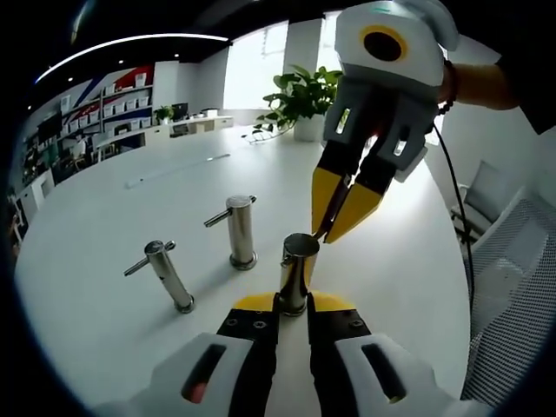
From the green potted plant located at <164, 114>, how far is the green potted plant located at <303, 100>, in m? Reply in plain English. The distance from the green potted plant located at <164, 114> to the green potted plant located at <303, 100> is 2.845 metres.
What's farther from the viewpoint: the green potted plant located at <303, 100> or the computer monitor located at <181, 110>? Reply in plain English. Of the pair the green potted plant located at <303, 100> and the computer monitor located at <181, 110>, the one farther out is the computer monitor.
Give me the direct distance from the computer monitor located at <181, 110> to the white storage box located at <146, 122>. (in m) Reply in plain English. A string stretched from the computer monitor located at <181, 110> to the white storage box located at <146, 122> would measure 1.604 metres.
